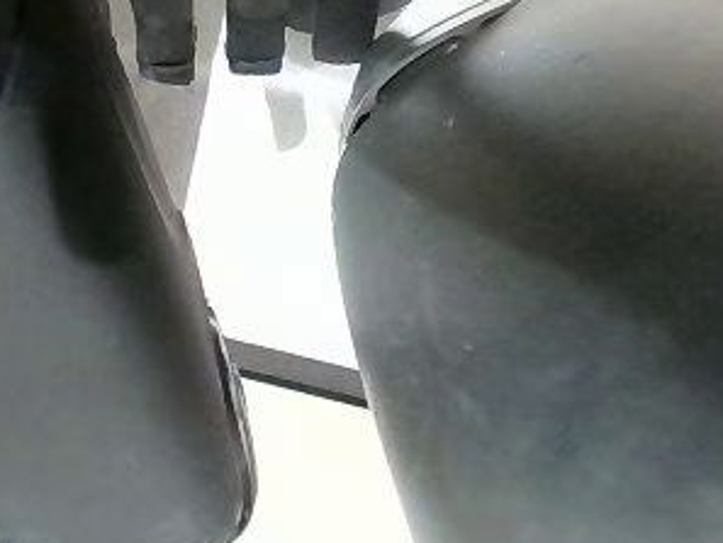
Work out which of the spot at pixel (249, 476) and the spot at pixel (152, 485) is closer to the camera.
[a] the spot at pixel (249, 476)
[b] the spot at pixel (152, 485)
b
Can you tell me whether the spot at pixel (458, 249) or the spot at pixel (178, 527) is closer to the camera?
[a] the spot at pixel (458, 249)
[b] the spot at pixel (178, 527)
a
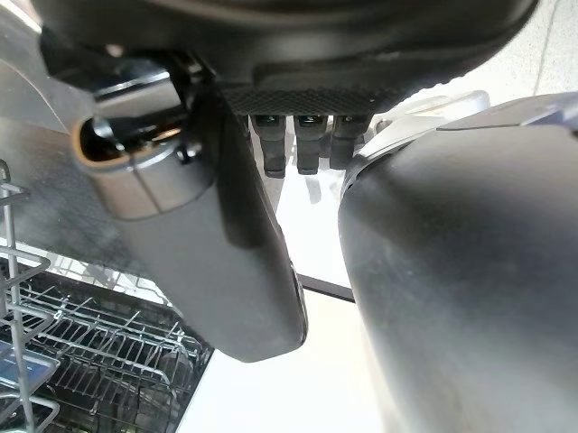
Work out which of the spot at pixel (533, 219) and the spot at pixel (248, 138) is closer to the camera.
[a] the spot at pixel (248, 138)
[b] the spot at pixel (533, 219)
b
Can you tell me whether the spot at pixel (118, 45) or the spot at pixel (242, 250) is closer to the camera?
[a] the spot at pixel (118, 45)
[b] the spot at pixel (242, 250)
a
